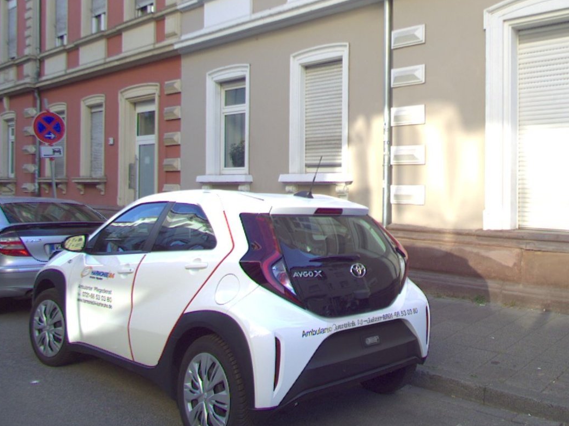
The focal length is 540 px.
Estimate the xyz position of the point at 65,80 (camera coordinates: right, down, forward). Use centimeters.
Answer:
(-570, -346, 1527)

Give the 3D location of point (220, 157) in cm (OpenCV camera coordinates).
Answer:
(-123, -108, 1100)

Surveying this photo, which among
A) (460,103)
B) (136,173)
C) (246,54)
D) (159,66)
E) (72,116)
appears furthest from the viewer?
(72,116)

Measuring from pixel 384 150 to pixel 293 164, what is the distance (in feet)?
6.27

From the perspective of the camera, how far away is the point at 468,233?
6496 mm

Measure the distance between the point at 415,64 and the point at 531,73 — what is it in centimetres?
155

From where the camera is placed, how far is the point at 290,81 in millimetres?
9141

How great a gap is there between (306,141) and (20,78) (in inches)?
477

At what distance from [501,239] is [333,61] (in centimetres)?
406

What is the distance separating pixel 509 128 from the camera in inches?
243

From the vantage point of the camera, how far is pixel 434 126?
6914 millimetres

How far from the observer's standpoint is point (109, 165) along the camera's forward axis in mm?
13922

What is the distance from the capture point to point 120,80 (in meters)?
13.4

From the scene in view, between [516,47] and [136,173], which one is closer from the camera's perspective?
[516,47]

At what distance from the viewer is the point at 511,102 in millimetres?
6152

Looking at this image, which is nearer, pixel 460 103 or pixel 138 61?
pixel 460 103

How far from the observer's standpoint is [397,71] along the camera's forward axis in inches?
285

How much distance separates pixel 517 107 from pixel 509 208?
122 cm

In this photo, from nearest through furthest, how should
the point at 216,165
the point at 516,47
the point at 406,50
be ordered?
1. the point at 516,47
2. the point at 406,50
3. the point at 216,165

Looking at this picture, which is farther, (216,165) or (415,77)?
(216,165)

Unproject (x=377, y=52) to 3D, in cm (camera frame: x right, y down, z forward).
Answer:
(138, -231, 781)

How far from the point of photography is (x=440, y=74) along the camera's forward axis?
267 inches

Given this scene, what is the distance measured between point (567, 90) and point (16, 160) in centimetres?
1651
